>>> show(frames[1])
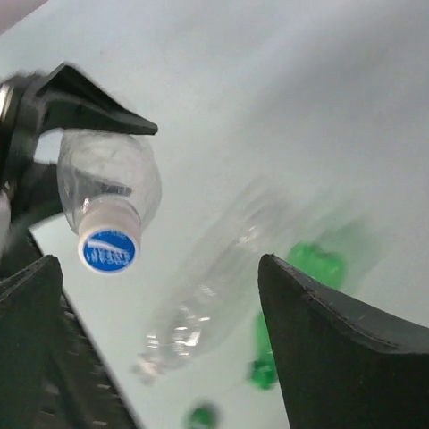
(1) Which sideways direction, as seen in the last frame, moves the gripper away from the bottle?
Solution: right
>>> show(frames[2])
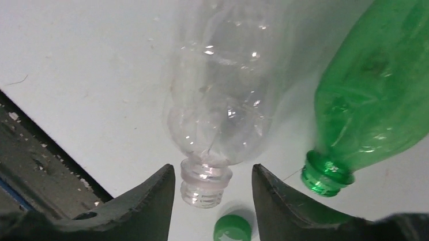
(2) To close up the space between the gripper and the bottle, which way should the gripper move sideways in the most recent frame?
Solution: right
